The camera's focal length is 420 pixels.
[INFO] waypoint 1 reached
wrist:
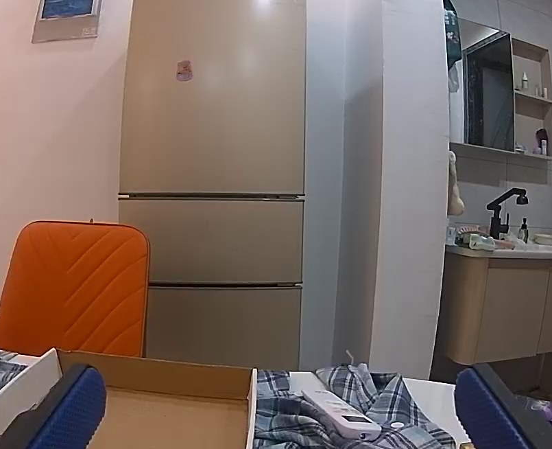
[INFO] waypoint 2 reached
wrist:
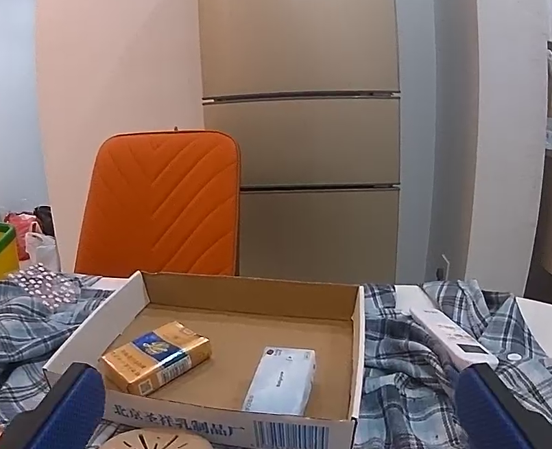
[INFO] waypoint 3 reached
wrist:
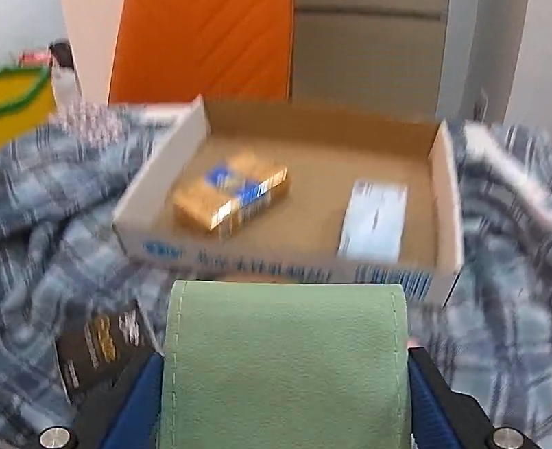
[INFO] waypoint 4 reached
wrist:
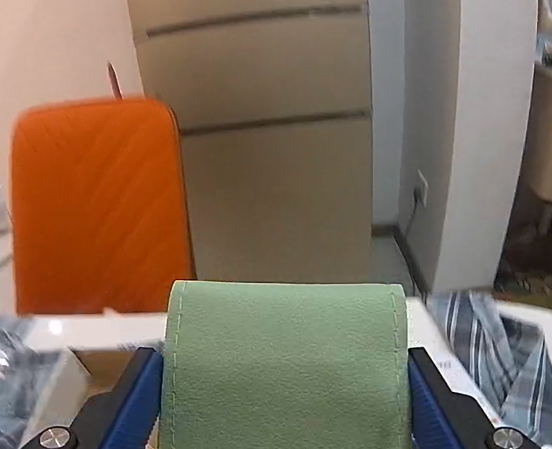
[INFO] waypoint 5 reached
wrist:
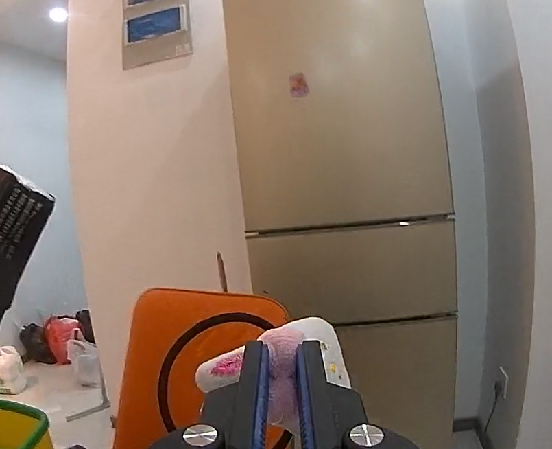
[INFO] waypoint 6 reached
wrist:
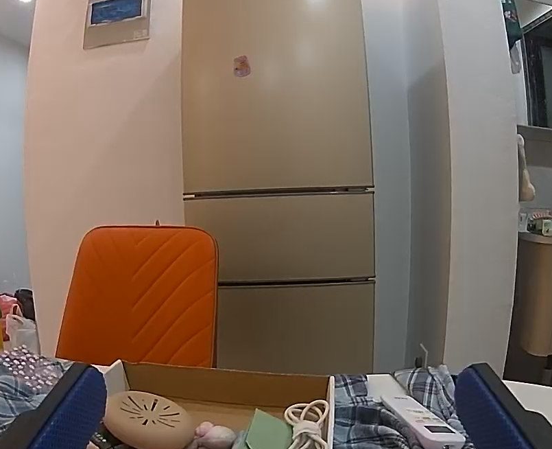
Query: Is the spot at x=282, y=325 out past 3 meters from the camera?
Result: No.
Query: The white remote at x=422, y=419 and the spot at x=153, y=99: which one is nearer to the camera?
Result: The white remote at x=422, y=419.
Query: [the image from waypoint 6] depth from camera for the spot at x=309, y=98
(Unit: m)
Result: Roughly 1.12 meters.
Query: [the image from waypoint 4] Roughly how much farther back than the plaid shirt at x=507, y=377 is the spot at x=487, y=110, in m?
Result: Roughly 0.72 meters.
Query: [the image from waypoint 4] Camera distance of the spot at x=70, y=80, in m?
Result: Roughly 1.37 meters.
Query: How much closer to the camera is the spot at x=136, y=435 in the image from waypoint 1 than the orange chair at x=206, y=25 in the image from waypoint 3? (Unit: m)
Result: 0.29 meters.
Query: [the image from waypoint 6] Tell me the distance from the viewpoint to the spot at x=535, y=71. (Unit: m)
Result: Roughly 1.52 meters.
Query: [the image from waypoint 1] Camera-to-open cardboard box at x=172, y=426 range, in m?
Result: Roughly 0.37 meters.
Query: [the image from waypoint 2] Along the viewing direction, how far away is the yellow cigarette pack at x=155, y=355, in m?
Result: Roughly 0.34 meters.
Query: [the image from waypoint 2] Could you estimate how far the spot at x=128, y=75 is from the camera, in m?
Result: Roughly 1.60 meters.
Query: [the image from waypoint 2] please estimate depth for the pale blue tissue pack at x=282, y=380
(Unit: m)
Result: Roughly 0.29 meters.
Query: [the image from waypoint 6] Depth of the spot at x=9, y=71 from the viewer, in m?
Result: Roughly 2.96 meters.
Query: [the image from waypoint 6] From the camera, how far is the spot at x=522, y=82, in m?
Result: Roughly 1.53 meters.
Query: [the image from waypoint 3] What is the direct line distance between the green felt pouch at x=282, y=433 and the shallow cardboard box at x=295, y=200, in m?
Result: Roughly 0.27 meters.
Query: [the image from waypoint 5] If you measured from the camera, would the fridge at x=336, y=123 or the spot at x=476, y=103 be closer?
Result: The fridge at x=336, y=123.
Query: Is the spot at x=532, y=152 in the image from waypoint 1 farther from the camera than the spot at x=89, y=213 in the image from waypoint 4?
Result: Yes.
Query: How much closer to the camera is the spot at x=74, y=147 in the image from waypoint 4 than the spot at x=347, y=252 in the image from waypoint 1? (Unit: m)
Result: 1.06 meters.
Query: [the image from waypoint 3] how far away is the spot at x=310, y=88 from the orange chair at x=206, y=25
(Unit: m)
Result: Roughly 0.54 meters.
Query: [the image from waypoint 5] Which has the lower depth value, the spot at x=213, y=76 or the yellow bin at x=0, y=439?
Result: The yellow bin at x=0, y=439.
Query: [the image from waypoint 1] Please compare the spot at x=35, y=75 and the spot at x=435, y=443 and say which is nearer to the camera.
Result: The spot at x=435, y=443.
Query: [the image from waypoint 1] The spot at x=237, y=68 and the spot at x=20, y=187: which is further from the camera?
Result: The spot at x=20, y=187.
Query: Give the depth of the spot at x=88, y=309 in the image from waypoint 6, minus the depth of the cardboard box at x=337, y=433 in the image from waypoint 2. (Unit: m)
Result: 0.54 meters.
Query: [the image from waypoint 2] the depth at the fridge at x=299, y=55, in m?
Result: Roughly 1.04 meters.
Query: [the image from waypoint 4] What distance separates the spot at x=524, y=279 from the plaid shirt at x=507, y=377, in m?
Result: Roughly 1.40 meters.
